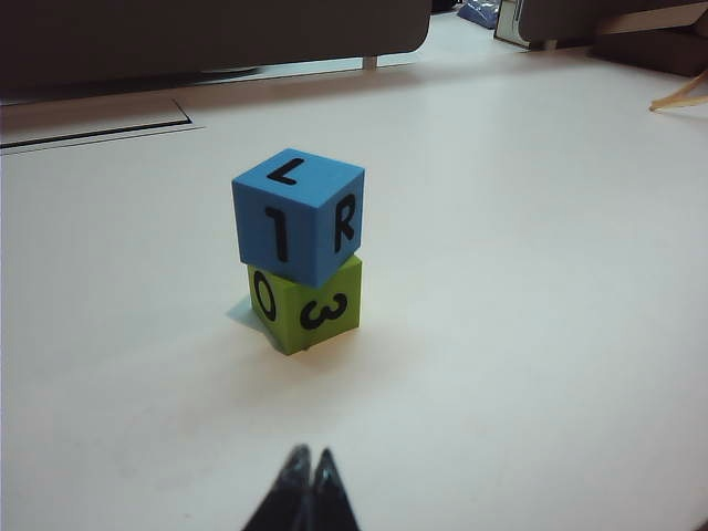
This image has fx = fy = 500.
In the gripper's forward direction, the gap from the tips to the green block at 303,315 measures 167 mm.
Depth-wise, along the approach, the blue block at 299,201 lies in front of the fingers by 158 mm.
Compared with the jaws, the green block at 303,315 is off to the left.
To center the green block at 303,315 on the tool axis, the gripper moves 26 mm left and 81 mm down.
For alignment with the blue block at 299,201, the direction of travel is left.
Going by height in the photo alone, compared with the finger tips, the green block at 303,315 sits higher.
